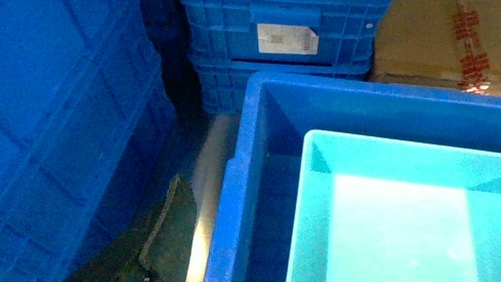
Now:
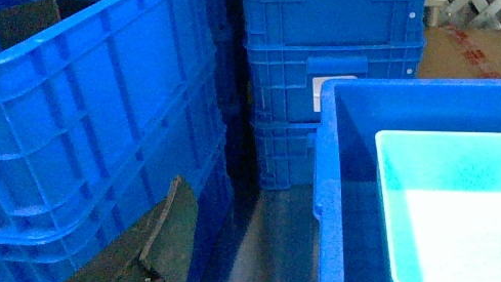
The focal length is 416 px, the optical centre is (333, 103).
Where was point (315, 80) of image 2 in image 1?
[259, 26]
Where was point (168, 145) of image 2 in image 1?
[74, 125]
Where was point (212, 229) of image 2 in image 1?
[146, 160]
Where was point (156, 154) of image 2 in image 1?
[57, 145]
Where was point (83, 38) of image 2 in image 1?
out of view
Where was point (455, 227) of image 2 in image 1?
[372, 222]
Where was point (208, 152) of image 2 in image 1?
[135, 96]
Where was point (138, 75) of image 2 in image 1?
[12, 84]
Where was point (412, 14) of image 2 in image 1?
out of view
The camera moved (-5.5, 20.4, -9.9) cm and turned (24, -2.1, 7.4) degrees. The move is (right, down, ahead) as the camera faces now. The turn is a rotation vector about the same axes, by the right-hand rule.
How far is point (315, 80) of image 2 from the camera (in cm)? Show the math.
Match in image 1: (259, 26)
Lens distortion: small
With the camera's turn undone = (259, 26) rotated by (-24, 2.1, -7.4) degrees = (276, 212)
Parallax in y = 212 - 80 = 132 px
Pixels from centre = 212 - 103 = 109 px
Depth = (focal length · move down - pixels from centre · move ahead) / parallax = (416 · 20.4 - 109 · (-9.9)) / 132 = (8486.4 - (-1079.1)) / 132 = 9565.5 / 132 = 72.5 cm
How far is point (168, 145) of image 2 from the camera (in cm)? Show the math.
Match in image 1: (74, 125)
Lens distortion: small
With the camera's turn undone = (74, 125) rotated by (-24, 2.1, -7.4) degrees = (78, 350)
Parallax in y = 350 - 145 = 205 px
Pixels from centre = 350 - 103 = 247 px
Depth = (focal length · move down - pixels from centre · move ahead) / parallax = (416 · 20.4 - 247 · (-9.9)) / 205 = (8486.4 - (-2445.3)) / 205 = 10931.7 / 205 = 53.3 cm
